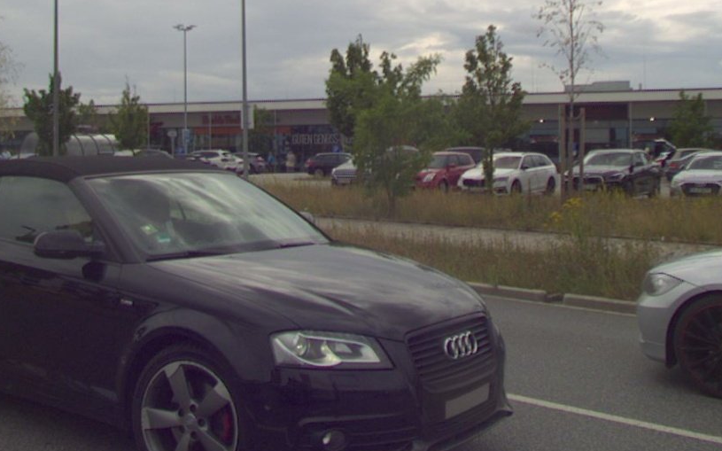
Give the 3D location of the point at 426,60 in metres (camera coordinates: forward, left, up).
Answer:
(18.56, -1.38, 3.39)

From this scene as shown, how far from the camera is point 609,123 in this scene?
75.6 m

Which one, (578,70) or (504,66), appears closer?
(578,70)

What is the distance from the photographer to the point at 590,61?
58.9 feet

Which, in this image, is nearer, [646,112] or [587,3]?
[587,3]

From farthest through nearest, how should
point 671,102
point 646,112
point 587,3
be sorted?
point 646,112 → point 671,102 → point 587,3

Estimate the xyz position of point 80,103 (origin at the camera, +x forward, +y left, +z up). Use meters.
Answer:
(37.11, 12.13, 5.11)

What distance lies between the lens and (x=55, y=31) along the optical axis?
2460 cm

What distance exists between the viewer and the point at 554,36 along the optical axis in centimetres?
1764

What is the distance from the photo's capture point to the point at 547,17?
703 inches

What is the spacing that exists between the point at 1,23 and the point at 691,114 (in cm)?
5903

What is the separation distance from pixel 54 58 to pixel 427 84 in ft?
39.3

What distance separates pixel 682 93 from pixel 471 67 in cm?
4890

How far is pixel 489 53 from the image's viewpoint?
24.8 metres

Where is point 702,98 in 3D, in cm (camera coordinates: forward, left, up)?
(6947, -2615, 956)

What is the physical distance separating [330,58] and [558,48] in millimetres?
11494

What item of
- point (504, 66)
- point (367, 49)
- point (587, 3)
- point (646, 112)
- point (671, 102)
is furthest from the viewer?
point (646, 112)

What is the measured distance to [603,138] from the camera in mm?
75832

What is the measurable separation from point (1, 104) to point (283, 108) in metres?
47.5

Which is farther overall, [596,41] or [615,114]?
[615,114]

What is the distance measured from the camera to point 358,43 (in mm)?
28344

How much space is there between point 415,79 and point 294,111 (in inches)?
2360

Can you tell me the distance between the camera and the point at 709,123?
67799mm
